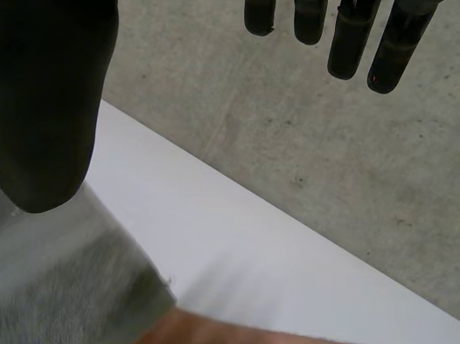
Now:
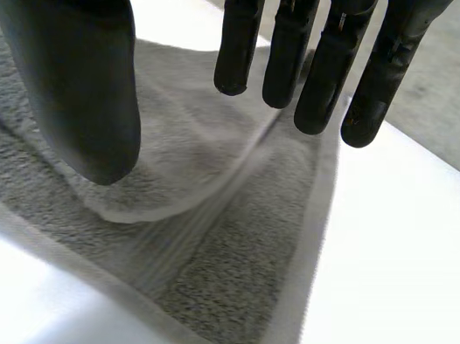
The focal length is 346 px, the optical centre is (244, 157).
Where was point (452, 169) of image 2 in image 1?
[333, 248]
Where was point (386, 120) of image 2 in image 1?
[277, 207]
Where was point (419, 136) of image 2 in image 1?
[305, 219]
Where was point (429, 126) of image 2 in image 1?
[312, 210]
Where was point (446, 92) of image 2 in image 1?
[320, 182]
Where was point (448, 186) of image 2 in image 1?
[327, 268]
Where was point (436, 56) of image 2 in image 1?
[308, 153]
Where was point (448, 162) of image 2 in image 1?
[331, 240]
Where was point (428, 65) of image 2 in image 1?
[304, 161]
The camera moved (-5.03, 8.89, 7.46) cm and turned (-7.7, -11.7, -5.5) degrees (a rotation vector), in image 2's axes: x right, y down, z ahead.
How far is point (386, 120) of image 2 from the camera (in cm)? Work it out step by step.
Match in image 1: (277, 207)
Lens distortion: small
Without the rotation = (277, 207) rotated by (7.7, 11.7, 5.5) degrees = (347, 168)
Disparity in y = 168 - 120 = 48 px
Pixels from centre = 168 - 157 = 11 px
Depth = (focal length * move down - pixels from centre * move ahead) / disparity = (346 * 8.89 - 11 * 7.46) / 48 = (3075.94 - 82.06) / 48 = 2993.88 / 48 = 62.4 cm
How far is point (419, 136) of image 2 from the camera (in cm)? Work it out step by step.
Match in image 1: (305, 219)
Lens distortion: small
Without the rotation = (305, 219) rotated by (7.7, 11.7, 5.5) degrees = (376, 183)
Disparity in y = 183 - 136 = 47 px
Pixels from centre = 183 - 157 = 26 px
Depth = (focal length * move down - pixels from centre * move ahead) / disparity = (346 * 8.89 - 26 * 7.46) / 47 = (3075.94 - 193.96) / 47 = 2881.98 / 47 = 61.3 cm
